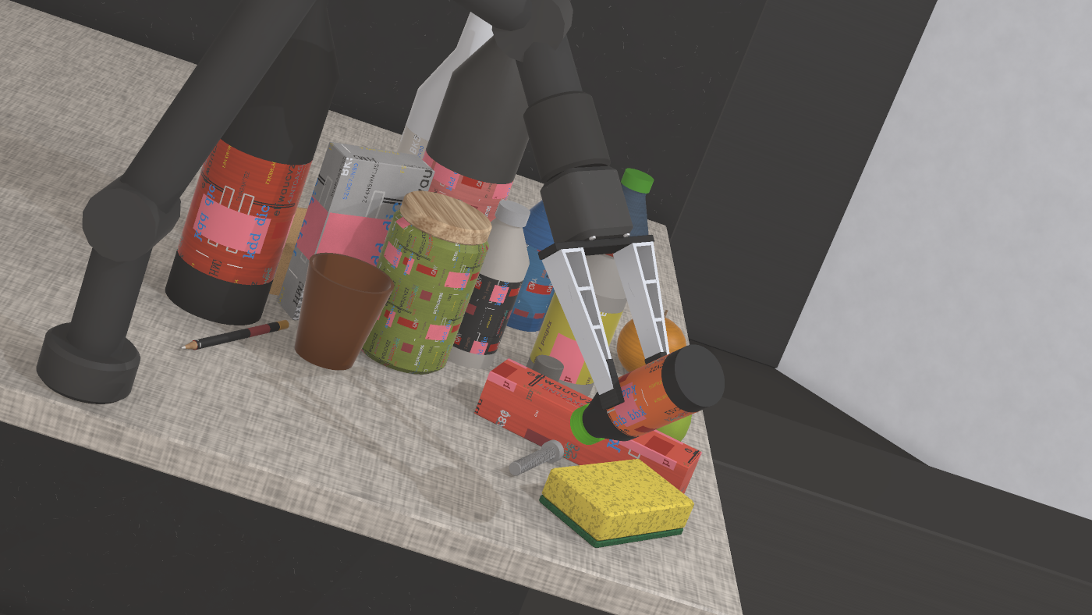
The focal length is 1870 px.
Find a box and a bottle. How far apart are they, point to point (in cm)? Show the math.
Box: pixel (548, 417), depth ≈ 161.8 cm
Bottle: pixel (494, 289), depth ≈ 170.3 cm
Difference in the image plane ≈ 12.2 cm
Depth difference = 170.3 − 161.8 = 8.5 cm
Total distance = √(difference in the image plane² + depth difference²) = √(12.2² + 8.5²) = 14.9 cm
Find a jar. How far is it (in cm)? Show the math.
Location: (427, 280)
Edges: (393, 368), (452, 197)
Size in pixels = √((452 − 393)² + (368 − 197)²) = 181 px
True size ≈ 16.1 cm
Depth = focal length × true size / size in pixels = 1870 × 16.1 / 181 = 166.3 cm
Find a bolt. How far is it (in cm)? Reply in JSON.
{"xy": [538, 457], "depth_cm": 157.2}
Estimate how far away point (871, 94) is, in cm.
435.5
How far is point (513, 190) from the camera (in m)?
2.283
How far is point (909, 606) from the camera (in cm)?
329.5
